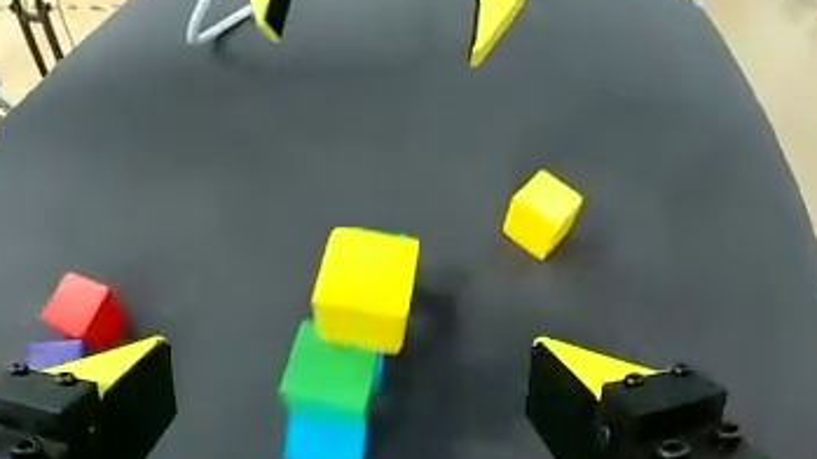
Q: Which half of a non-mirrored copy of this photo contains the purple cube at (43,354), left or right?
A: left
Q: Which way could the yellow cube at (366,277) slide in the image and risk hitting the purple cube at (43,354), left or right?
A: left
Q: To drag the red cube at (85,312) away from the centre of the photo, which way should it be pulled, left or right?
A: left
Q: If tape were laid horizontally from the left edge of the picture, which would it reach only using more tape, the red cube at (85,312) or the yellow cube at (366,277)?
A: the yellow cube
